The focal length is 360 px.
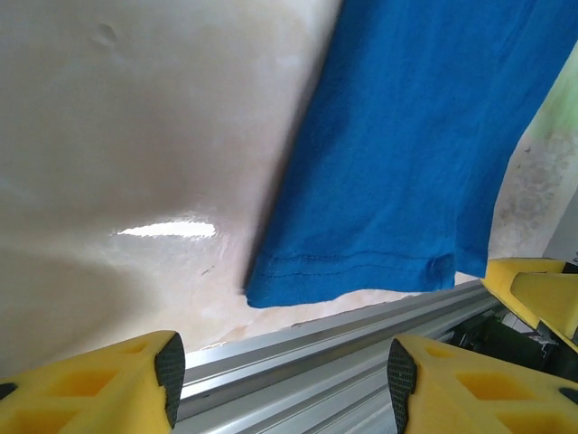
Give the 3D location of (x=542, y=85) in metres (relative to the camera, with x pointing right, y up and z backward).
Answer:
(0.183, 0.095, -0.247)

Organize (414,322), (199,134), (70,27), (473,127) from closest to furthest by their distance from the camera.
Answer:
(70,27)
(199,134)
(473,127)
(414,322)

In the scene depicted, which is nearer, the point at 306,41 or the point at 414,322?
the point at 306,41

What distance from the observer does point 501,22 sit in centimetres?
17.0

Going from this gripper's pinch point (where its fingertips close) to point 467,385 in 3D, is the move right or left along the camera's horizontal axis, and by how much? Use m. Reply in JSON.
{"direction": "right", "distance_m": 0.037}

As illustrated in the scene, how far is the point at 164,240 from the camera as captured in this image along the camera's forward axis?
9.8cm

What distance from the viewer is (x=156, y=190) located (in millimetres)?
91

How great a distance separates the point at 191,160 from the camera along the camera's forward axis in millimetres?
95

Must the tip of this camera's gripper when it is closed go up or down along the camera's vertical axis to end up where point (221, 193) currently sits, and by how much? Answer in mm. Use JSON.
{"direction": "up", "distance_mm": 42}

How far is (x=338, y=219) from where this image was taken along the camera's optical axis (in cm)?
13.8

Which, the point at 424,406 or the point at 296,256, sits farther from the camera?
the point at 296,256

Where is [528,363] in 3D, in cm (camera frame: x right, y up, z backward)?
(27.7, -16.1, -39.6)

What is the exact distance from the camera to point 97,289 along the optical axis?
9.1 centimetres

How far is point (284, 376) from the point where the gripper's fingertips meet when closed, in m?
0.11

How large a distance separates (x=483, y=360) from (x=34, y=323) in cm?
10.2

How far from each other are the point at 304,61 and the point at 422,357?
8.7 centimetres

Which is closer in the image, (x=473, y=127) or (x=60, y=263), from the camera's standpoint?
(x=60, y=263)

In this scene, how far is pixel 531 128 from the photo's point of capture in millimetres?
284

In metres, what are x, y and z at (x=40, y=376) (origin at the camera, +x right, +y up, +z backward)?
(-0.046, -0.030, -0.067)

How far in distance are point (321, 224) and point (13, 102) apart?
0.10 meters

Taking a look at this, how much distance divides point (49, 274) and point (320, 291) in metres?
0.10

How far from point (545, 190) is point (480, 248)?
23.1cm

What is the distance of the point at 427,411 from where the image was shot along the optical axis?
0.07m

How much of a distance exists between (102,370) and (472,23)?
18.8 cm

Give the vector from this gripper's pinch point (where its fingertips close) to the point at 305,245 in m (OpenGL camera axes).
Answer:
(0.008, 0.025, -0.037)

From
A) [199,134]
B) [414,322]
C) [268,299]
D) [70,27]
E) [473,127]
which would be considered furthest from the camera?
[414,322]

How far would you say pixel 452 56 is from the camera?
0.505 feet
